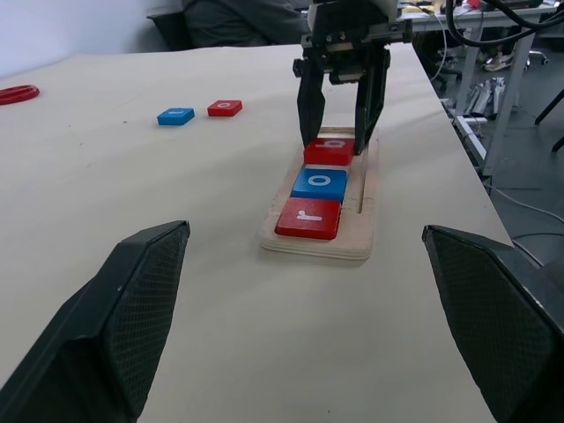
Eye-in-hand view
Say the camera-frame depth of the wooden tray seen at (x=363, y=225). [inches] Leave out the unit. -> 6.9
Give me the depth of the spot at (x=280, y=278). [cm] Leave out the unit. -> 16.0
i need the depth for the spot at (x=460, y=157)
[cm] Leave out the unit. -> 24.1
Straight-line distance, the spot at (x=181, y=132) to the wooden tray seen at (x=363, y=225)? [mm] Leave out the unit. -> 225
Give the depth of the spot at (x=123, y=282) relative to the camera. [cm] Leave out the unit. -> 6.3
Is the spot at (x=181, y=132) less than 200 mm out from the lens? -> no
